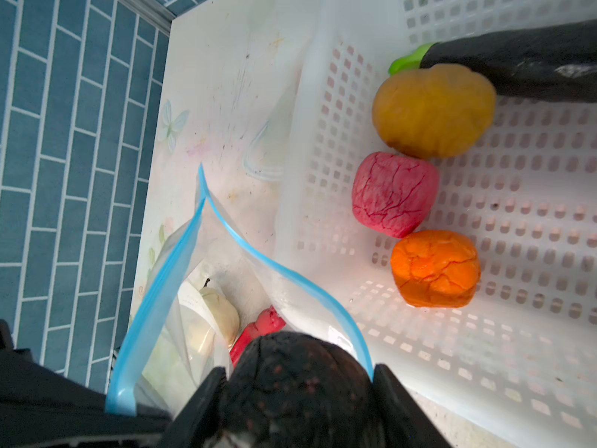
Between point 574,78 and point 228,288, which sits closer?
point 574,78

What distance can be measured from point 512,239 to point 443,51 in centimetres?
15.2

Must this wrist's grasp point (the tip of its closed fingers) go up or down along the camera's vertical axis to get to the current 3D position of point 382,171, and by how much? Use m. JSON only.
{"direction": "up", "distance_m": 0.091}

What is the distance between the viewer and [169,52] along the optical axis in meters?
0.55

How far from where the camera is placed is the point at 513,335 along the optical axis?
179mm

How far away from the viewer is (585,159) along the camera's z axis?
0.18 metres

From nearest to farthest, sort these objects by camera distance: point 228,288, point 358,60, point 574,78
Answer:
point 574,78, point 358,60, point 228,288

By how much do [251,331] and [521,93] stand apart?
1.123ft

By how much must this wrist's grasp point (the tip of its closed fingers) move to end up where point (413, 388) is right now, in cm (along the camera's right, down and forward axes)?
(6.5, 3.1, 4.6)

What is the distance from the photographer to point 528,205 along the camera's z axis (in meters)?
0.20

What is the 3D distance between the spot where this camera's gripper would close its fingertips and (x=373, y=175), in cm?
15.3

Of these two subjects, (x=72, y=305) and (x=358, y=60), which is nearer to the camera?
(x=358, y=60)

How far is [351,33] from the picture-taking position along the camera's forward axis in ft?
0.69

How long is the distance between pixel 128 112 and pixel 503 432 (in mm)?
726

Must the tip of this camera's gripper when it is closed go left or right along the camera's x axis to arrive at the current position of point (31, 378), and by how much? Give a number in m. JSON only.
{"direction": "left", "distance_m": 0.093}

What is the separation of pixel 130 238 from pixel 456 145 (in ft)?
2.17

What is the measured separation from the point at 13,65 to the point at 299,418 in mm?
662

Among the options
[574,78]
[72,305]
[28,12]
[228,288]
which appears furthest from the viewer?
[72,305]

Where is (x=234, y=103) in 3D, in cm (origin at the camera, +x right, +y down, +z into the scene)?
(-10.4, -18.1, 41.6)

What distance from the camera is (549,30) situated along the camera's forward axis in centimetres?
16.8

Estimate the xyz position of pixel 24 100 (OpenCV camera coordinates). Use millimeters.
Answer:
(-470, -198, 437)

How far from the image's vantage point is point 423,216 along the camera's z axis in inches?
8.08

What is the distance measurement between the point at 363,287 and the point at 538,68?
0.19 meters

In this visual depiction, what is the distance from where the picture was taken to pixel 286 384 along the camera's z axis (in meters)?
0.07

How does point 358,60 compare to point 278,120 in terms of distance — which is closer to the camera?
point 358,60

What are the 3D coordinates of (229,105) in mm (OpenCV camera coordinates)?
(-115, -182, 424)

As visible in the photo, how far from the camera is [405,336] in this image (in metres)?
0.17
